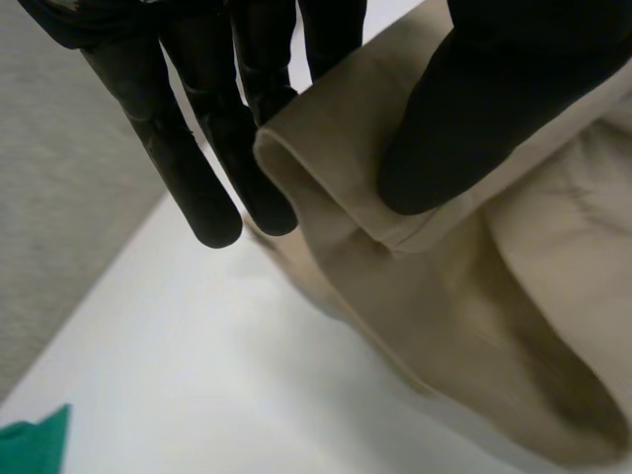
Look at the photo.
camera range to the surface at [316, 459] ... 22.5 centimeters.
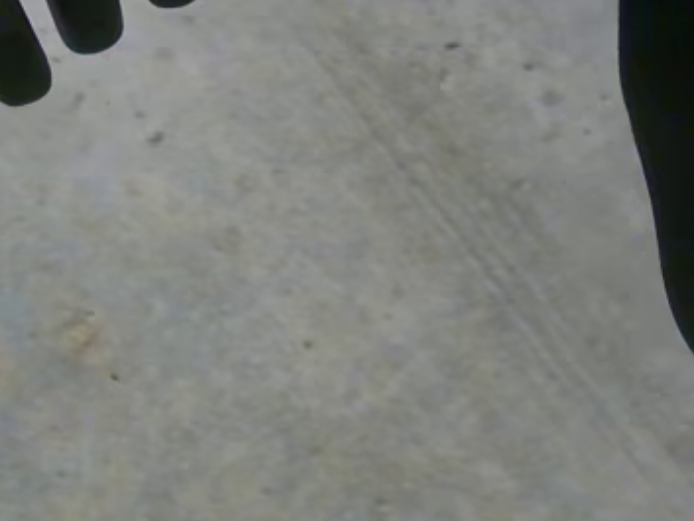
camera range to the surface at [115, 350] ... 48.1 centimeters.
